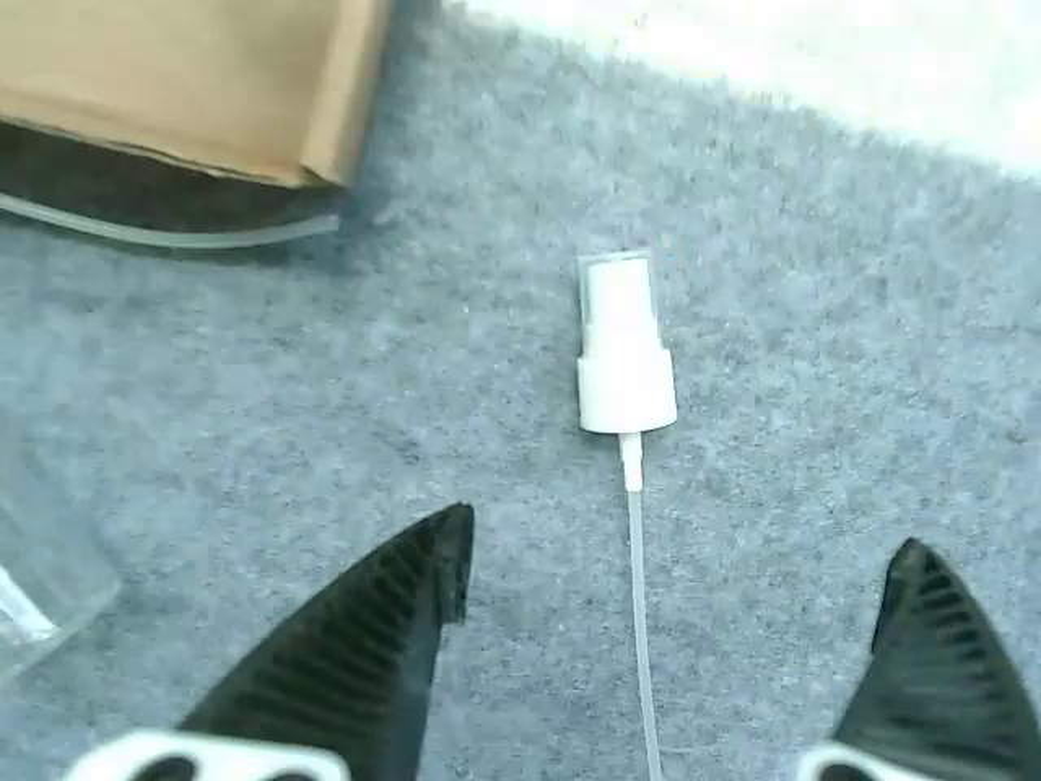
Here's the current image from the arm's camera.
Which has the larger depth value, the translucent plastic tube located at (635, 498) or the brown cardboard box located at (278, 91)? the translucent plastic tube
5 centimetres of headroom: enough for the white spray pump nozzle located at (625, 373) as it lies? yes
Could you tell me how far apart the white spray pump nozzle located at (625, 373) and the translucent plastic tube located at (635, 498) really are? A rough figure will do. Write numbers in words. four centimetres
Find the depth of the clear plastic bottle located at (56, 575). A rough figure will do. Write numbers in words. nineteen centimetres
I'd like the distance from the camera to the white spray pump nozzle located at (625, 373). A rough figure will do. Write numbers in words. seventeen centimetres
